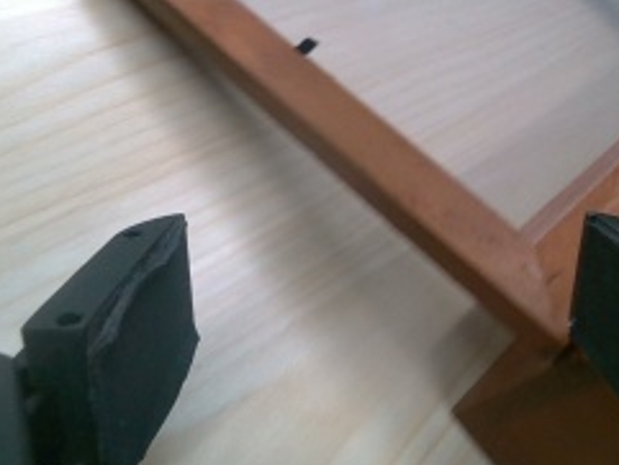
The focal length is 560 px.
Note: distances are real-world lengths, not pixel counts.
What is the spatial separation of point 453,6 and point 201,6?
0.440 feet

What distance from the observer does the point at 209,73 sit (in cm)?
17.8

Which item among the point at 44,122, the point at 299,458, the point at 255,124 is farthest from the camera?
the point at 255,124

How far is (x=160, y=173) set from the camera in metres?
0.15

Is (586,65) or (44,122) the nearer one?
(44,122)

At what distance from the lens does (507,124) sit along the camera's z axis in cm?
21.6

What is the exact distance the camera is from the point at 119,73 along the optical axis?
0.17m

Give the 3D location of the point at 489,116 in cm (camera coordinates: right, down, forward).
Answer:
(7.1, -4.6, 21.5)

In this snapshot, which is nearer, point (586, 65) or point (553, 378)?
point (553, 378)

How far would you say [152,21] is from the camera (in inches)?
7.14

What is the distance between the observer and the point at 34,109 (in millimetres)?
151

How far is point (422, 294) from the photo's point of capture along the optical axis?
0.537ft

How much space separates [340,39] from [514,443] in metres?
0.15

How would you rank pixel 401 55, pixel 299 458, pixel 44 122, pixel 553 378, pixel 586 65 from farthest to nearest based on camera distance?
pixel 586 65, pixel 401 55, pixel 44 122, pixel 299 458, pixel 553 378

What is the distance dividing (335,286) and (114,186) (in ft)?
0.21

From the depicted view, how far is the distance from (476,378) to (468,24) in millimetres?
162

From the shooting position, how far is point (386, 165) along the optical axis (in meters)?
0.14

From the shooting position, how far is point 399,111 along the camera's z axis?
0.655 ft

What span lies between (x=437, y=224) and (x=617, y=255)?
4.9cm

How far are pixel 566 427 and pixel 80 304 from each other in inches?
3.97

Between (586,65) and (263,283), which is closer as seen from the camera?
(263,283)

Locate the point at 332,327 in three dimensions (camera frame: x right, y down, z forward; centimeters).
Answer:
(0.6, 2.5, 14.9)

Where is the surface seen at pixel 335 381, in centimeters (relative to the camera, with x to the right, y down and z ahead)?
(0.7, 3.8, 14.2)
